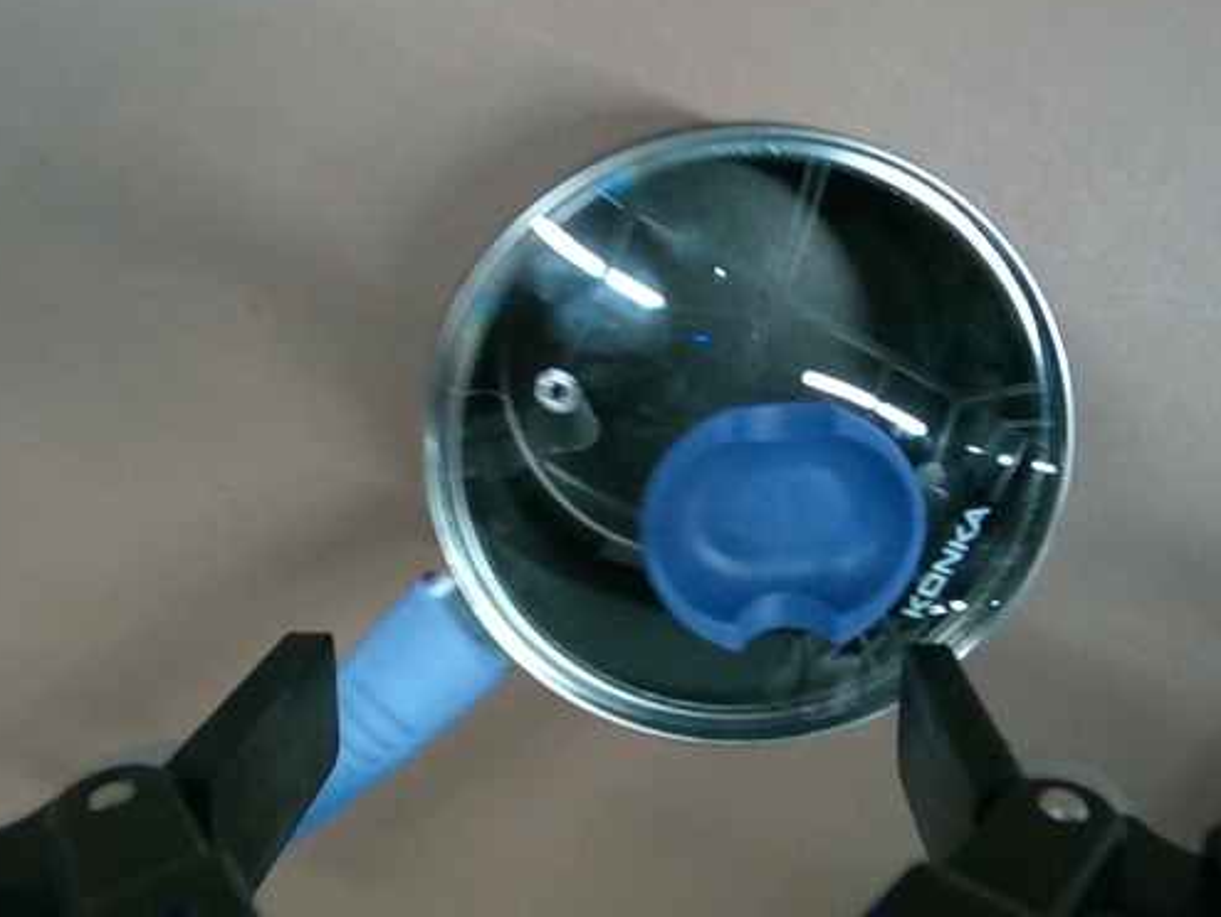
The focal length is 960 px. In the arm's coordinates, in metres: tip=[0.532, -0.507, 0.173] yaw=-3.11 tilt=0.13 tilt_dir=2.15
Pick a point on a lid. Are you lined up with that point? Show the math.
Lid: at (725, 268)
Going straight down, the gripper lands at: (616, 416)
Offset right in the picture ≈ 0.036 m
Offset up in the picture ≈ 0.054 m
Picture right, in the arm's axes = (cos(yaw), sin(yaw)) = (cos(-3.11), sin(-3.11)) = (-1.000, -0.032)
Picture up, in the arm's axes = (-sin(yaw), cos(yaw)) = (0.032, -1.000)
Move = offset right * picture right + offset up * picture up = 0.036 * (-1.000, -0.032) + 0.054 * (0.032, -1.000) = (-0.034, -0.055) m
New position = tip + move = (0.532, -0.507) + (-0.034, -0.055) = (0.498, -0.562) m
Distance to move = sqrt((-0.034)^2 + (-0.055)^2) = 0.065 m
Lined up (within 0.02 m)? 0.065 >= 0.02, so no
